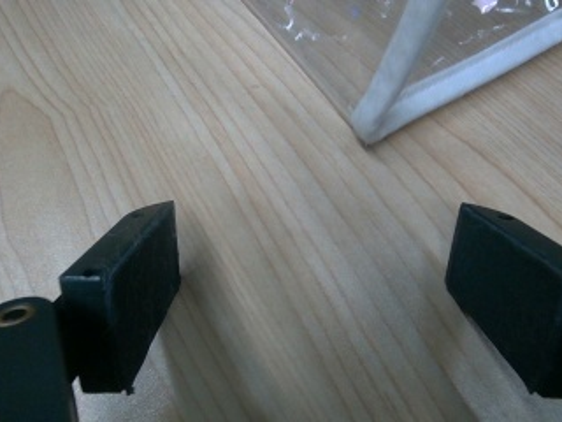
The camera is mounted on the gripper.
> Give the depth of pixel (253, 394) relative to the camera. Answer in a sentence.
The camera is separated from pixel (253, 394) by 0.091 m.
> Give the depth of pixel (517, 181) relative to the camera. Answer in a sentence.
The camera is separated from pixel (517, 181) by 0.120 m.
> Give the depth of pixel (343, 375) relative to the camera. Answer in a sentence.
The camera is separated from pixel (343, 375) by 0.093 m.
